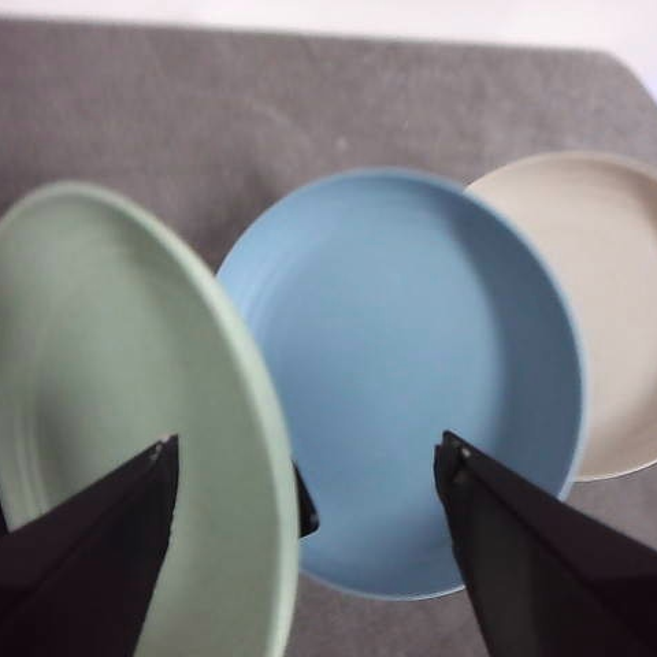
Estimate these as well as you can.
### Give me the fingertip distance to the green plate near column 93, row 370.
It's 137 mm.

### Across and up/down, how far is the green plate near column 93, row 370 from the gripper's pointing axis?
You'd move 83 mm to the left and 28 mm down.

